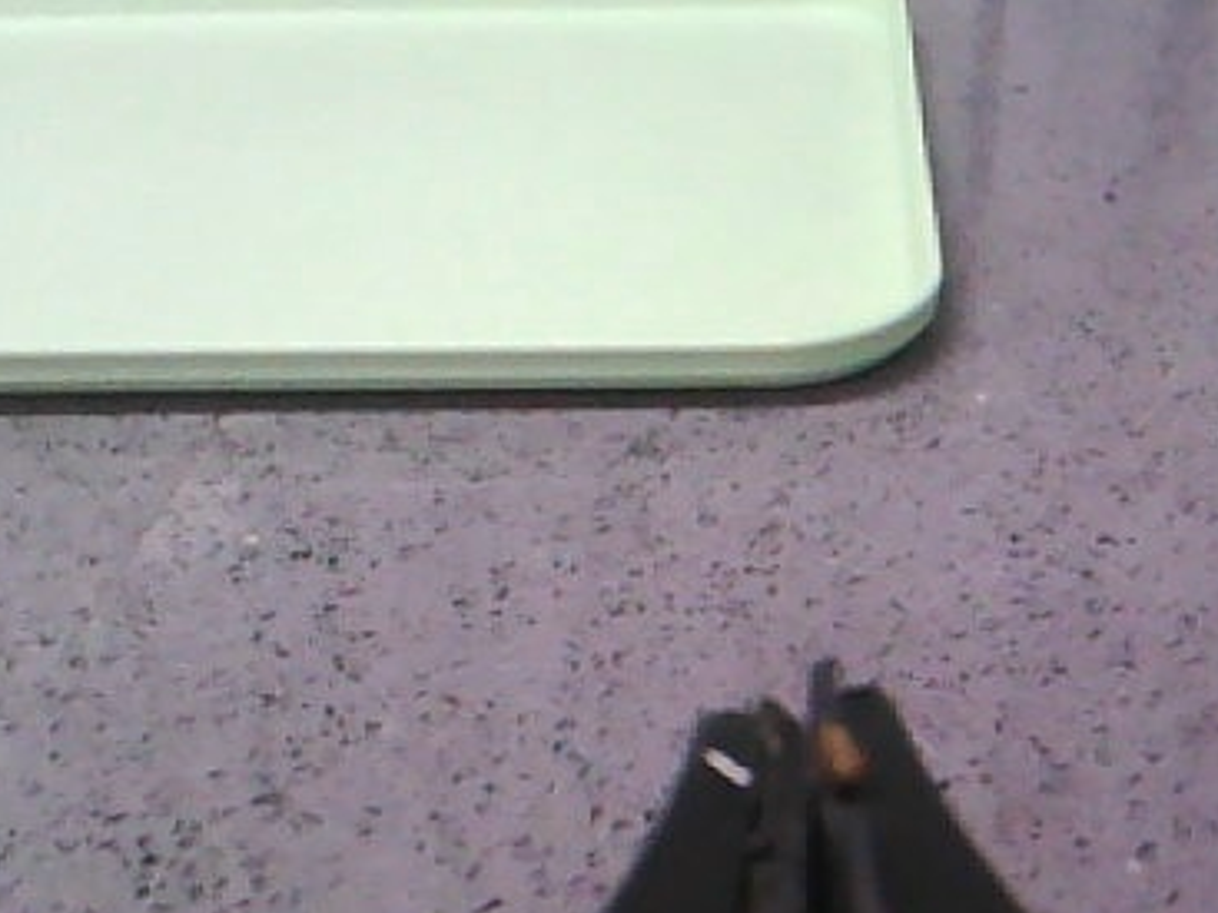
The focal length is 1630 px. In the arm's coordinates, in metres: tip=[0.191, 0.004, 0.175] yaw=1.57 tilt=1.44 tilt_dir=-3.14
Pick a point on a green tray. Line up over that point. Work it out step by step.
Green tray: pixel (592, 180)
Where the gripper would land: below the image
Gap right in the image ~ -0.053 m
Gap up in the image ~ 0.299 m
Image right, in the arm's axes = (cos(yaw), sin(yaw)) = (cos(1.57), sin(1.57)) = (0.001, 1.000)
Image up, in the arm's axes = (-sin(yaw), cos(yaw)) = (-1.000, 0.001)
Move = gap right * image right + gap up * image up = -0.053 * (0.001, 1.000) + 0.299 * (-1.000, 0.001) = (-0.299, -0.053) m
New position = tip + move = (0.191, 0.004) + (-0.299, -0.053) = (-0.108, -0.049) m
Distance to move = sqrt((-0.299)**2 + (-0.053)**2) = 0.304 m
Lined up before the move (within 0.02 m)? 0.304 >= 0.02, so no
